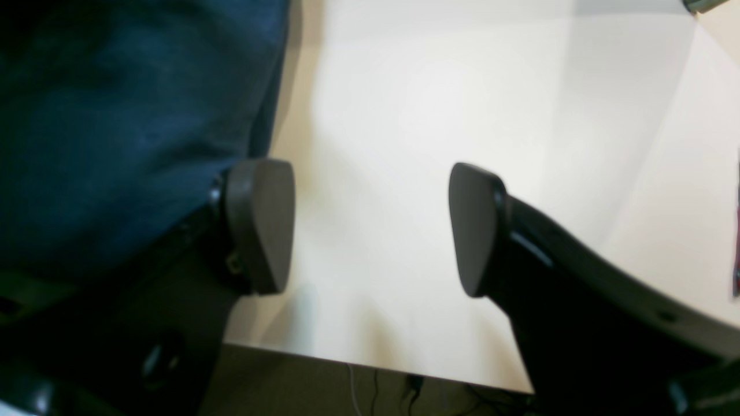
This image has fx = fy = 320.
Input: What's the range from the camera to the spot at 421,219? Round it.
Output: 20 cm
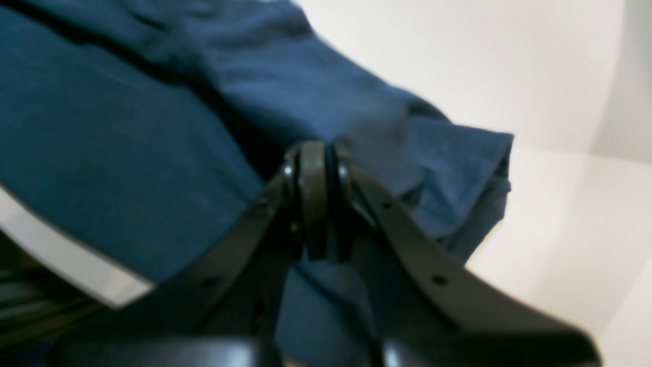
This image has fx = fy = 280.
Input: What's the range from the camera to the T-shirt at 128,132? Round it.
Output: 18 cm
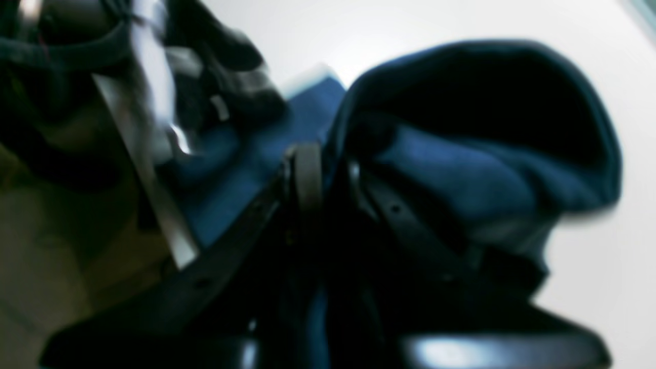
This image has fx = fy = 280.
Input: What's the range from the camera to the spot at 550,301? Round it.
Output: 22 cm
